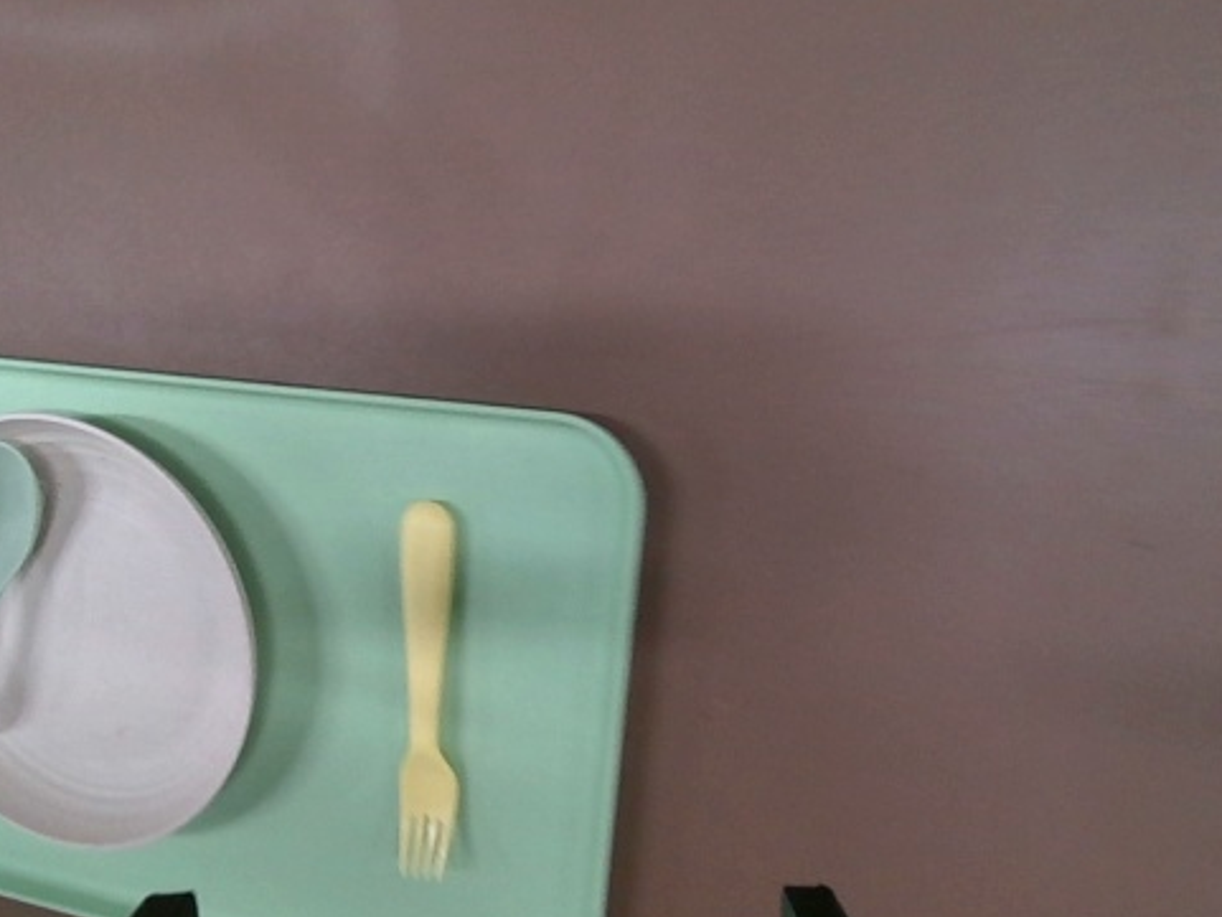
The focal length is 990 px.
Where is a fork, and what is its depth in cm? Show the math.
Pixel: (428, 682)
Edges: (429, 501), (429, 877)
Span in pixels = 877 - 501 = 376 px
Actual span ≈ 16.3 cm
Depth = focal length · actual span / span in pixels = 990 · 16.3 / 376 = 42.9 cm
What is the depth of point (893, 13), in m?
0.315
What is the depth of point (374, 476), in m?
0.396
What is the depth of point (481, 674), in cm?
39.9
